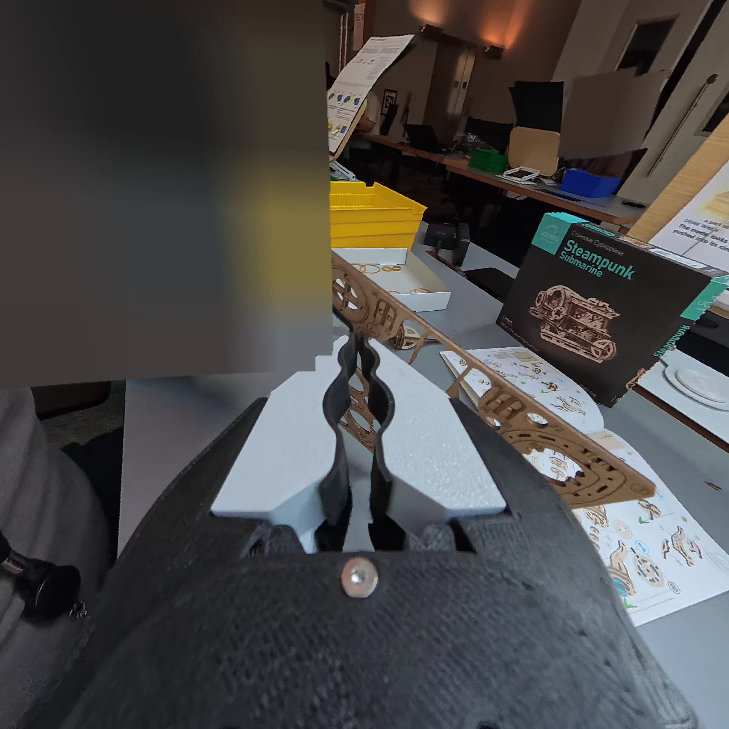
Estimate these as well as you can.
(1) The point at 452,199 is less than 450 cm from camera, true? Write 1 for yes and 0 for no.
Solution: 1
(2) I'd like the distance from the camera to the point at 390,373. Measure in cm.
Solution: Depth: 10.7 cm.
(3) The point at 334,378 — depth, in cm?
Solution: About 10.4 cm from the camera.
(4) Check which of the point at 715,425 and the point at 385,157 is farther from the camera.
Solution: It would be the point at 385,157.
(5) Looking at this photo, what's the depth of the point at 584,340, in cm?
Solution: Maybe 38.3 cm.
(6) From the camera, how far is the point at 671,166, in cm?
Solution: Looks like 331.1 cm.
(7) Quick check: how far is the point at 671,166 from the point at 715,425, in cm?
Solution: Roughly 468.1 cm in a straight line.
